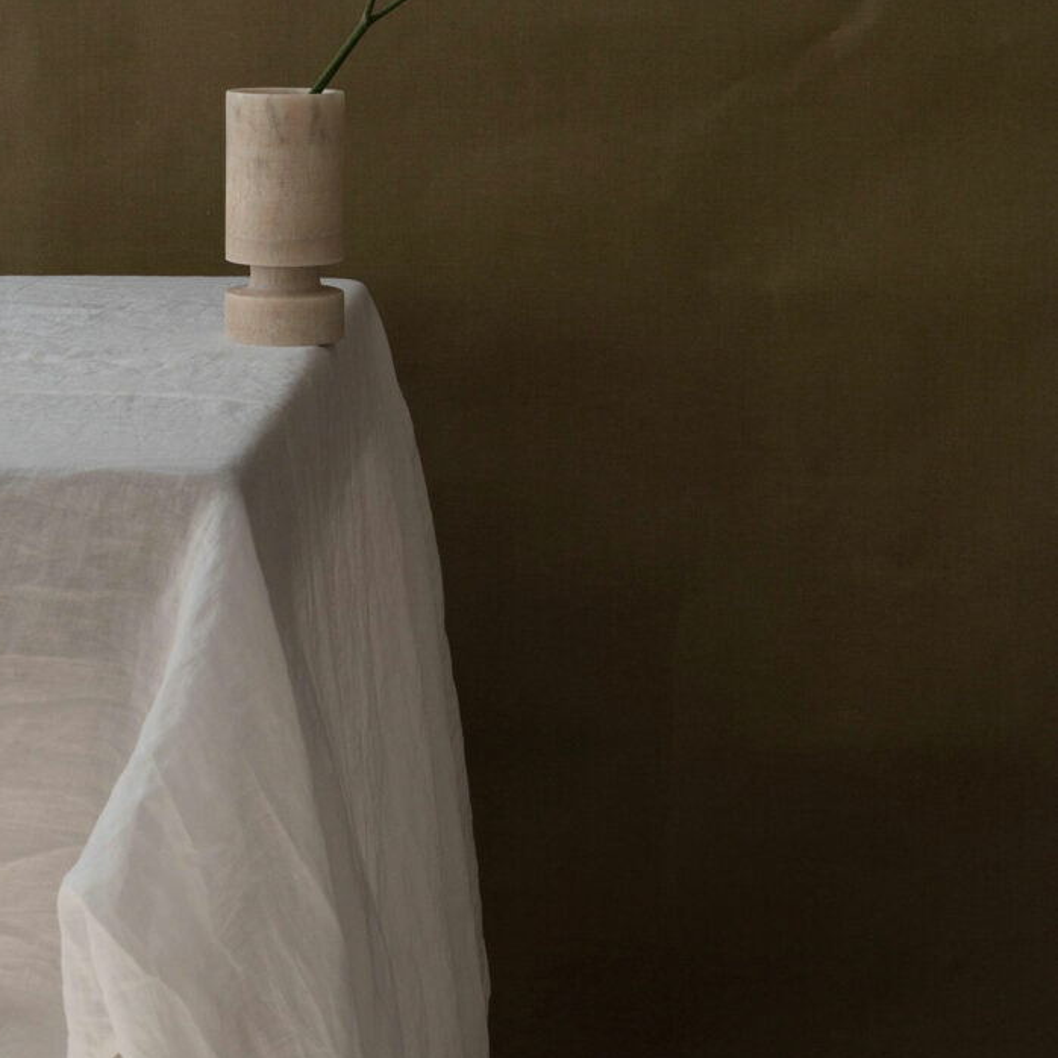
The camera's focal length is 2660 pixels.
(1) How far away from the viewer does the spot at (50, 234) sit?
Solution: 7.4 ft
(2) How far away from the viewer does the pale wood vase at (285, 214) sit?
Solution: 5.6 ft
(3) How far away from the viewer does the vase base at (285, 316) sit?
Solution: 5.7 ft
